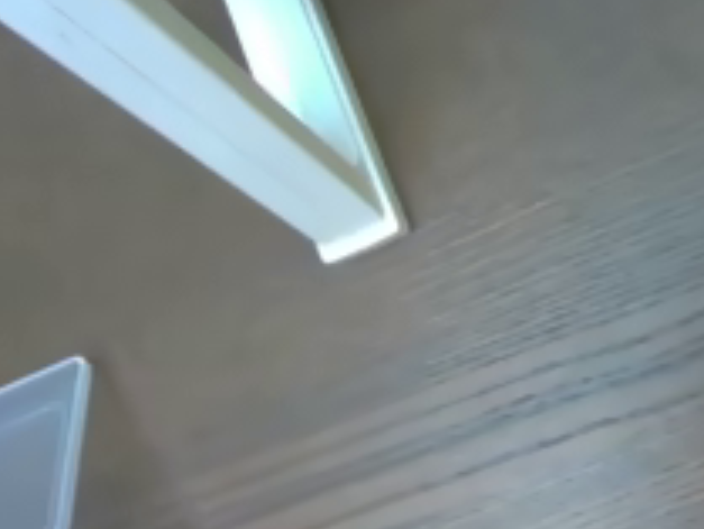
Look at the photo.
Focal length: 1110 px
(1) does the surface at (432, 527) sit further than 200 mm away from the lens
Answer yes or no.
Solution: yes
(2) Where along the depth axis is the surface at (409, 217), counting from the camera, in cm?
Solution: 34.0 cm
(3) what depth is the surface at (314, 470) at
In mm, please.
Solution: 341 mm
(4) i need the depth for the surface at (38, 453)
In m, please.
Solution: 0.361 m
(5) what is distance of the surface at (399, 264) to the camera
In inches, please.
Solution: 13.3 in
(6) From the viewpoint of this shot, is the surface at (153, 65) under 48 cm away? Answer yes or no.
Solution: yes
